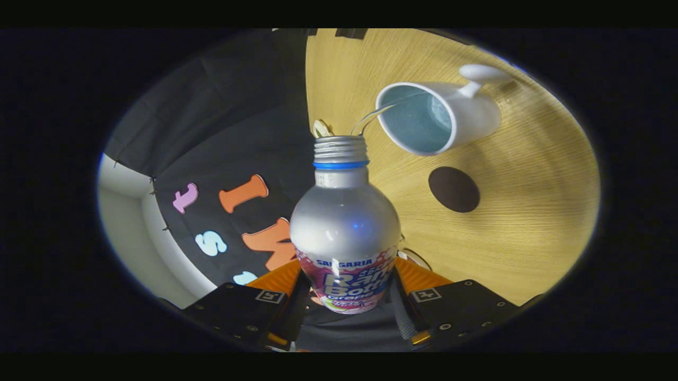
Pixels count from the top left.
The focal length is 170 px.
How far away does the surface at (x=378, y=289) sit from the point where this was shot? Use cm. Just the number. 11
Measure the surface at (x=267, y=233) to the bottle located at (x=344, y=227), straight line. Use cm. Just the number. 71
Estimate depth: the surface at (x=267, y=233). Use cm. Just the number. 69
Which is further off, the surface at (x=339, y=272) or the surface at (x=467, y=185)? surface at (x=467, y=185)
